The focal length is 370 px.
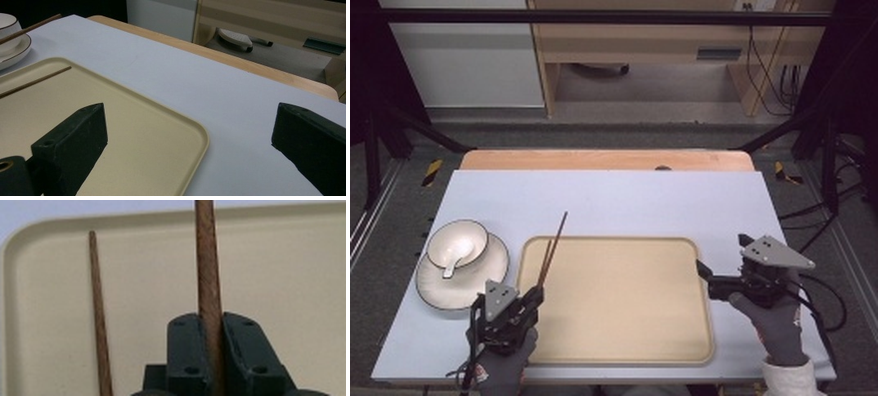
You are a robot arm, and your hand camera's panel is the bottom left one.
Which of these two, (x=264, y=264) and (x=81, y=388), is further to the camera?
(x=264, y=264)

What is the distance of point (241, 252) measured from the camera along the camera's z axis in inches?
10.33

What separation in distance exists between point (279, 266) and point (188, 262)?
0.211 feet

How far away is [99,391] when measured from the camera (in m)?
0.173

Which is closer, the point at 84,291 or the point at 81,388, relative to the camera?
the point at 81,388

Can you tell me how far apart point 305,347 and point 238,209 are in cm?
12.0

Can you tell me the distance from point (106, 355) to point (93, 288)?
4.9 cm

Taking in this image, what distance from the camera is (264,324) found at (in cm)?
21.8

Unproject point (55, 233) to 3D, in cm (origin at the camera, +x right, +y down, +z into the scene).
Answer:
(-7.6, -4.2, 24.4)

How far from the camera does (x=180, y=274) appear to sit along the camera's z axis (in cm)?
23.8

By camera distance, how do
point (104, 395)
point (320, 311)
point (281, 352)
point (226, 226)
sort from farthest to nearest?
1. point (226, 226)
2. point (320, 311)
3. point (281, 352)
4. point (104, 395)

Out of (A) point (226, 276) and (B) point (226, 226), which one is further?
(B) point (226, 226)

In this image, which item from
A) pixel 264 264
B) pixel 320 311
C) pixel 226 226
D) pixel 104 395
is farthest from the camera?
pixel 226 226

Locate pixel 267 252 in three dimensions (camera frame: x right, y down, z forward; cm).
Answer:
(6.7, -3.2, 26.7)

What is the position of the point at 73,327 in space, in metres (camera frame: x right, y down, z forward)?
(-0.053, 0.016, 0.197)

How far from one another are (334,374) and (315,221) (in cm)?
14.8

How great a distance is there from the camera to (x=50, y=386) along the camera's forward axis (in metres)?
0.171

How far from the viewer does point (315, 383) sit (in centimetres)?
19.4

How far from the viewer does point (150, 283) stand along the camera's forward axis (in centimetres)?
22.9

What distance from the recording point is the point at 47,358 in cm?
18.1

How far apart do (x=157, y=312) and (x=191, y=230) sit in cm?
8.4

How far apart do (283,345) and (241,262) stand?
69 mm

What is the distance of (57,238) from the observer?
0.800ft
